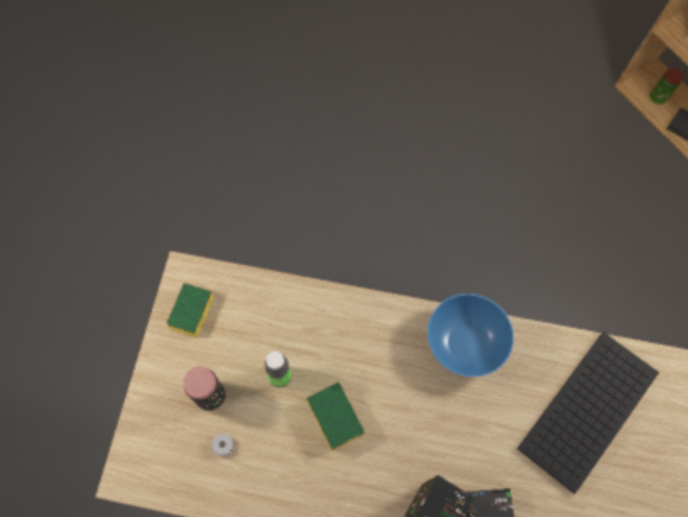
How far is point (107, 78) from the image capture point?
8.348ft

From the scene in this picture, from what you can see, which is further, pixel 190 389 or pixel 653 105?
pixel 653 105

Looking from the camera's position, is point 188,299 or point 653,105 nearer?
point 188,299

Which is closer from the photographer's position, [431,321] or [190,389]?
[190,389]

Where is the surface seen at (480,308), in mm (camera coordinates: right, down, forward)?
(274, 101, 1381)

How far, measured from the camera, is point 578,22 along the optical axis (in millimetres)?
2690

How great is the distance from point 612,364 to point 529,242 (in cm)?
101.2

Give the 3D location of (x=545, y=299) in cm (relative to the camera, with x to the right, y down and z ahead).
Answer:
(65.5, 13.7, 225.8)

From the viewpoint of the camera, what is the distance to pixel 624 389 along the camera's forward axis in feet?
4.405

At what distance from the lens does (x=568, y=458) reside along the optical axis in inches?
50.86

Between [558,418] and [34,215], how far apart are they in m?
1.838

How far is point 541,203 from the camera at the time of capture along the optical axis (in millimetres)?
2392

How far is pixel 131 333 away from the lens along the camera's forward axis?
7.140 feet

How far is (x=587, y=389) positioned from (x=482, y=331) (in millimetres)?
227

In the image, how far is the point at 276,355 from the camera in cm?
122.3

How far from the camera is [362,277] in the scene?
227.0cm

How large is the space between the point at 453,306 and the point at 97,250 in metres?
1.387
